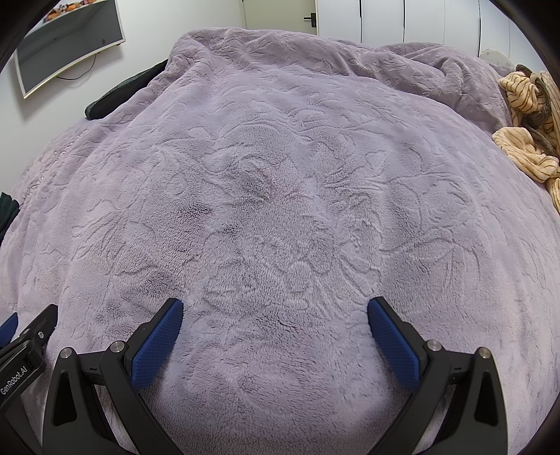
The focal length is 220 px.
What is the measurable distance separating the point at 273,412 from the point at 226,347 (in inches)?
1.43

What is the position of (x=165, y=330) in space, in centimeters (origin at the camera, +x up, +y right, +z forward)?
(-4.0, -4.6, 7.9)

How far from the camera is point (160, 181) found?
0.123m

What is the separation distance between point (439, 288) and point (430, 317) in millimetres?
16

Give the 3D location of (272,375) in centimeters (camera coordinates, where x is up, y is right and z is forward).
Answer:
(-5.8, 0.1, 7.8)

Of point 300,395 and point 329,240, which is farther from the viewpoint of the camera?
point 329,240

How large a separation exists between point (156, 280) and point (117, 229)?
1.89 inches

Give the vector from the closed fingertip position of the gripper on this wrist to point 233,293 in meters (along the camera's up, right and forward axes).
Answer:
(0.010, -0.019, -0.032)

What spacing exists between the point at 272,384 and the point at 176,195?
111mm

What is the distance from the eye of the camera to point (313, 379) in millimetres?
76

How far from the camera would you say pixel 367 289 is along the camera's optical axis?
0.314 feet

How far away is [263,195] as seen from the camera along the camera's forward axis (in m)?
0.113

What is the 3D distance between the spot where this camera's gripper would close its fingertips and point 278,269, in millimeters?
37

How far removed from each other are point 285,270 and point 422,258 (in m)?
0.071

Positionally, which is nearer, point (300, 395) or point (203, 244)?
point (300, 395)

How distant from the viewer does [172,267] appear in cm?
10.3

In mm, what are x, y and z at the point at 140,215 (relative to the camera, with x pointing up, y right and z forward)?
(14, -81, 115)

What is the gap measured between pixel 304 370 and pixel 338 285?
0.140ft

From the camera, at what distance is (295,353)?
0.084 meters

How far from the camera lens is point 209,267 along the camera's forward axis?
10.5 cm

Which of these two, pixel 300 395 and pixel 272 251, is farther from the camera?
pixel 272 251

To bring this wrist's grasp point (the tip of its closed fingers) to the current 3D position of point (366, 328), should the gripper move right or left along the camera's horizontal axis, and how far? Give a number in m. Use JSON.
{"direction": "right", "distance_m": 0.044}

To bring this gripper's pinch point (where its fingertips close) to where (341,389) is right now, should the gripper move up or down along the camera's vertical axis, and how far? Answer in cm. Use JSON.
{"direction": "down", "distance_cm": 2.7}

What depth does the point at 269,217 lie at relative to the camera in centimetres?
10.7

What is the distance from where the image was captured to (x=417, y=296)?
3.42 inches
